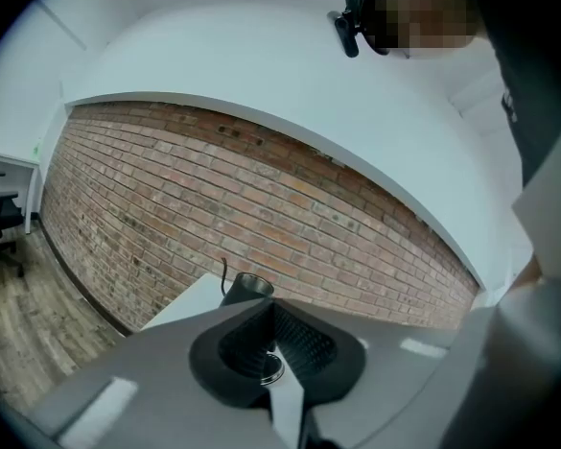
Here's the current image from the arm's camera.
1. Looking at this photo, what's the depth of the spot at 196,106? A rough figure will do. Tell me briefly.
Maybe 51 centimeters.
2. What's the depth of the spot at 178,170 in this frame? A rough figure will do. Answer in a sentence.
I'd estimate 55 centimeters.
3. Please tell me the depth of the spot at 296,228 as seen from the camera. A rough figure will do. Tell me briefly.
Looks like 61 centimeters.
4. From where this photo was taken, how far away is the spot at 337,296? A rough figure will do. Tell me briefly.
Looks like 63 centimeters.
